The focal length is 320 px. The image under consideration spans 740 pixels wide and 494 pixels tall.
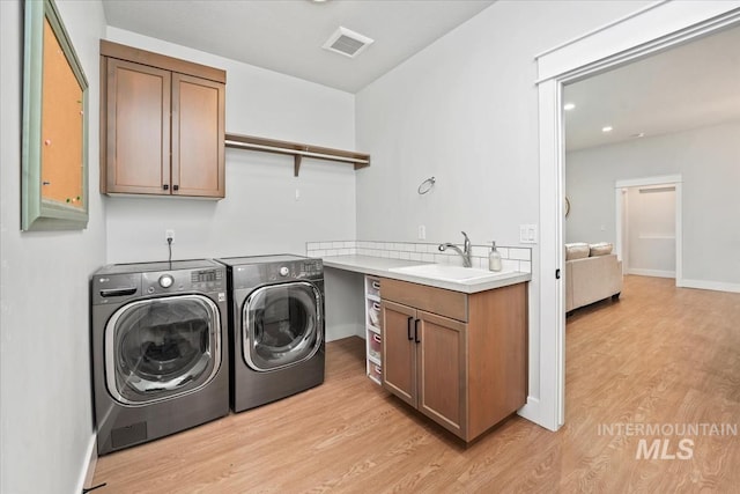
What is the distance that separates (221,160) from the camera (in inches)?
98.3

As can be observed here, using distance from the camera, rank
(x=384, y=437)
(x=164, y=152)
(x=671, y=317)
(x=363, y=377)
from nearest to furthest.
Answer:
(x=384, y=437), (x=164, y=152), (x=363, y=377), (x=671, y=317)

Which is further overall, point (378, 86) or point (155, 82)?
point (378, 86)

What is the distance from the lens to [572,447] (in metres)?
1.80

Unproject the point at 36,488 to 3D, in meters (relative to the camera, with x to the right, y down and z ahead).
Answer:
(-0.94, 0.68, 0.91)

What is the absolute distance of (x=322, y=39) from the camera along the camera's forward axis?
8.55 ft

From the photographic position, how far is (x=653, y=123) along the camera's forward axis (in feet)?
17.7

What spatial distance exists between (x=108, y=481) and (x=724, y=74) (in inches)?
254

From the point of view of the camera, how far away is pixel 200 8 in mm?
2229

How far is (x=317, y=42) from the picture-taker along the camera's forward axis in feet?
8.65

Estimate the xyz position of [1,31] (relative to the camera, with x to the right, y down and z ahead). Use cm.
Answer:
(-83, -49, 73)

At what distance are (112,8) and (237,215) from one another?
1.63 meters

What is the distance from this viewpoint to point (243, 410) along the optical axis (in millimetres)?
2213

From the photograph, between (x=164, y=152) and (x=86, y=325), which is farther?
(x=164, y=152)

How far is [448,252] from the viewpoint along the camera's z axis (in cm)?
263

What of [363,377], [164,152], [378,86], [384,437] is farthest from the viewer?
[378,86]

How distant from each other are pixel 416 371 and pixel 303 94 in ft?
9.37

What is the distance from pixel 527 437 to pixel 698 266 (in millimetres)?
6438

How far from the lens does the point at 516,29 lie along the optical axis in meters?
2.08

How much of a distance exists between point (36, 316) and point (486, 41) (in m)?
2.76

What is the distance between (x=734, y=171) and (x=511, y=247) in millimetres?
6261

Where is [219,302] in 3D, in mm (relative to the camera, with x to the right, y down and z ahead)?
(-979, 360, 2100)

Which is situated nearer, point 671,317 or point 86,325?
point 86,325
